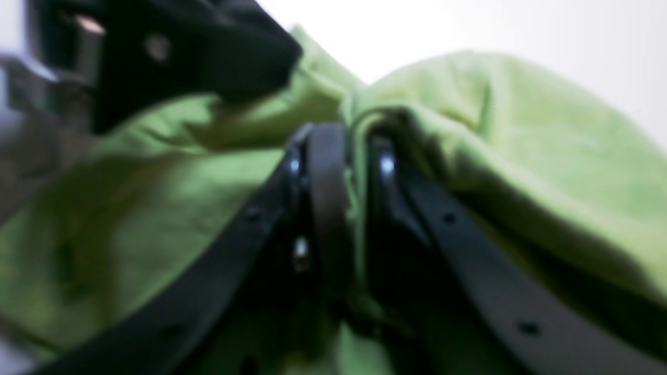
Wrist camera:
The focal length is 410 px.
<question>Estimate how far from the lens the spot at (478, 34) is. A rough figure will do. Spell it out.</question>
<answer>Two hundred twenty-three millimetres</answer>
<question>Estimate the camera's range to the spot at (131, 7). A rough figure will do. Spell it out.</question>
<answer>One hundred twenty-two millimetres</answer>
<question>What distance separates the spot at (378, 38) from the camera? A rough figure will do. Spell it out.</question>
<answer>Two hundred nineteen millimetres</answer>
